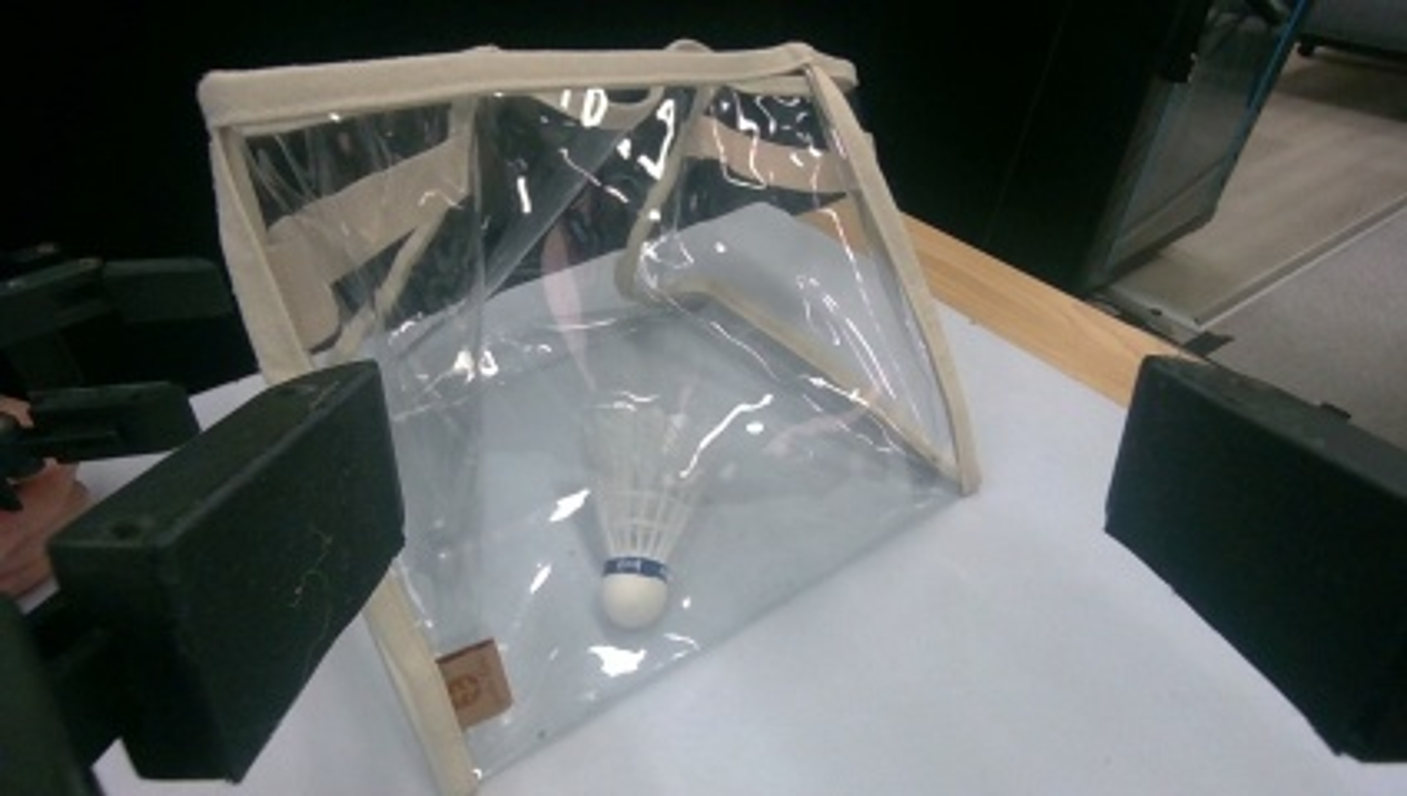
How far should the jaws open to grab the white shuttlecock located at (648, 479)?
Approx. 4.1 cm
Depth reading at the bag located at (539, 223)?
Approx. 35.3 cm
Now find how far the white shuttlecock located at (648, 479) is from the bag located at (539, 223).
Approx. 13.6 cm
